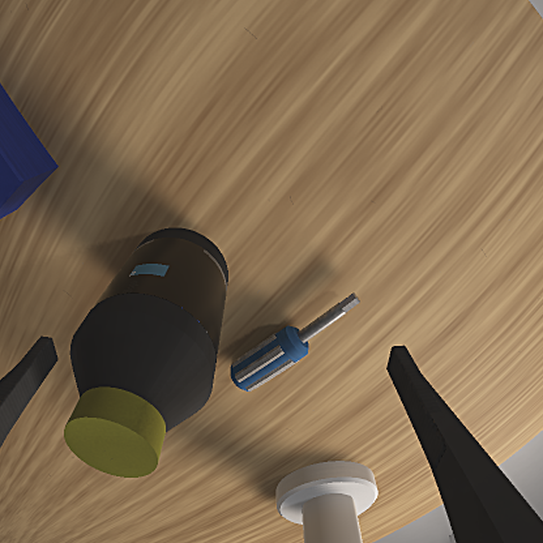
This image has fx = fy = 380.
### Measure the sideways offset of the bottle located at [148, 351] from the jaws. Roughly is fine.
2 centimeters left

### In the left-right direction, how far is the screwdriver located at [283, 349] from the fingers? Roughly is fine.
3 centimeters right

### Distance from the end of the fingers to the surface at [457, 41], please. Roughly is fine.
about 19 centimeters

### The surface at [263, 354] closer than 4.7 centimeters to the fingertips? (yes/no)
no

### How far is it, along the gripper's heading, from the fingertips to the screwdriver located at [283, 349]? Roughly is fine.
about 8 centimeters

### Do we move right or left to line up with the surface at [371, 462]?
right

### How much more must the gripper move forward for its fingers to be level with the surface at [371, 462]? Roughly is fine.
about 11 centimeters

